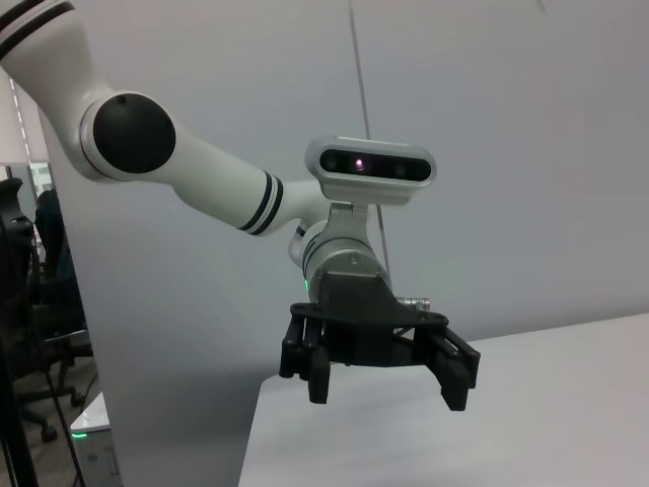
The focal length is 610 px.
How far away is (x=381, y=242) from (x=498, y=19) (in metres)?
0.334

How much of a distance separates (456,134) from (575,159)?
0.170 metres

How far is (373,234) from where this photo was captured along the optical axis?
0.863 m

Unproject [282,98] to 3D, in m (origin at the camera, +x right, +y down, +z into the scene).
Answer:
(-0.065, -0.195, 0.820)

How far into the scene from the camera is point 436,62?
0.824 metres

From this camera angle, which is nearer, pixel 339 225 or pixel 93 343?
pixel 339 225

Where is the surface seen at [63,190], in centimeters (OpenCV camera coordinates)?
(-35.6, -7.3, 82.2)

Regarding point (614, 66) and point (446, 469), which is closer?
point (446, 469)

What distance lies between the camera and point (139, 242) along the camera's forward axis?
2.756 ft

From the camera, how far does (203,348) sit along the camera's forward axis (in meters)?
0.871

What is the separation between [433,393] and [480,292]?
0.211 meters

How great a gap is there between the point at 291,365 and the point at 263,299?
472 mm

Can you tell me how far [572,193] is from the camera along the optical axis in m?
0.865

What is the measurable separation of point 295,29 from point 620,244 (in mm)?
540

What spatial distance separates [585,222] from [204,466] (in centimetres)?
65.0

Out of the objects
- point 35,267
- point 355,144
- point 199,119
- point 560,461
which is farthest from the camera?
point 35,267

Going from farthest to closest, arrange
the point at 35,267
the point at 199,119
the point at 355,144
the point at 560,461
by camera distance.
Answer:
the point at 35,267, the point at 199,119, the point at 560,461, the point at 355,144

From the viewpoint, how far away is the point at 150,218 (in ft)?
2.739

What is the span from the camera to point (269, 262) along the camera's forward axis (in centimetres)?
85.4

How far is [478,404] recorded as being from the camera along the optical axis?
26.81 inches

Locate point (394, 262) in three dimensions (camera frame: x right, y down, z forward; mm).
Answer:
(90, 25, 870)

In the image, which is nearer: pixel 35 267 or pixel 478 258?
pixel 478 258

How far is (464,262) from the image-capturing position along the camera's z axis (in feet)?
2.872
